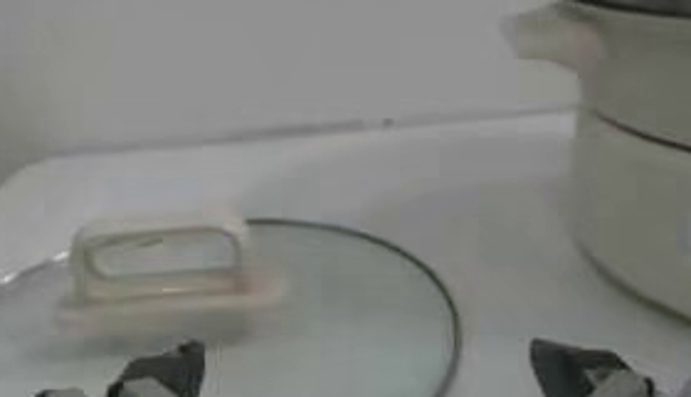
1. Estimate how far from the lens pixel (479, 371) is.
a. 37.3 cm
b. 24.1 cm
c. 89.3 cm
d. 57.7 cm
a
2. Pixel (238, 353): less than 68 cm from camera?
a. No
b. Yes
b
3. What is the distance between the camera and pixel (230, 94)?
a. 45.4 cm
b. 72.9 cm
b
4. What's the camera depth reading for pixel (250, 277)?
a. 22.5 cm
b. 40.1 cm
b
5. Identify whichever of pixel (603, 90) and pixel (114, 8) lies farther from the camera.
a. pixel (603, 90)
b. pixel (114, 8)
b
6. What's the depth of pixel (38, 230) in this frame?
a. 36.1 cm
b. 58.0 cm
b
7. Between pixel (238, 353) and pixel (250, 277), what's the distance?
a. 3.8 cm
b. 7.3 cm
a
